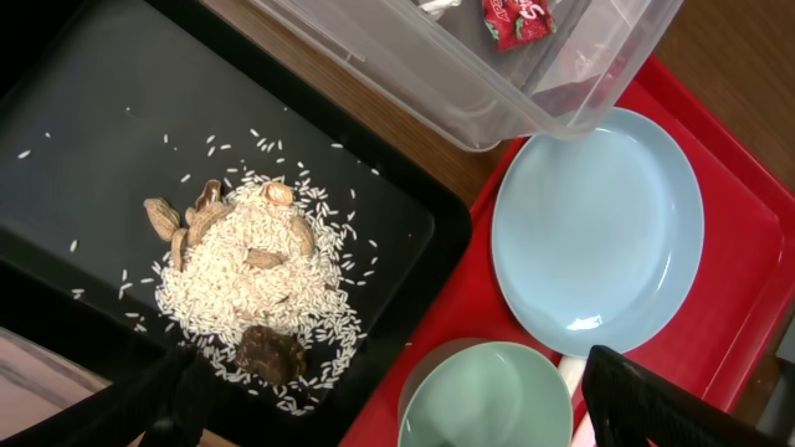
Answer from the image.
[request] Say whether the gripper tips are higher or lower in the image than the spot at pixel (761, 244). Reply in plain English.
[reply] The gripper tips are lower in the image.
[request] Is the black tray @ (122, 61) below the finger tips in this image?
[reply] No.
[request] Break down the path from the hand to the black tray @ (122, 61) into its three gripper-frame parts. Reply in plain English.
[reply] The black tray @ (122, 61) is 15.8 cm left, 5.6 cm up and 17.6 cm forward.
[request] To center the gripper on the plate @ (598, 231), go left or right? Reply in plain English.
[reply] Right, judging by the image.
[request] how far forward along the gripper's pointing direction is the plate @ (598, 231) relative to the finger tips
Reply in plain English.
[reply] Still 20.7 cm.
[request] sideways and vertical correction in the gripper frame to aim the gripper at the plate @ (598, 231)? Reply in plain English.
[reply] To center the plate @ (598, 231) on the tool axis, the gripper moves 15.5 cm right and 6.9 cm down.
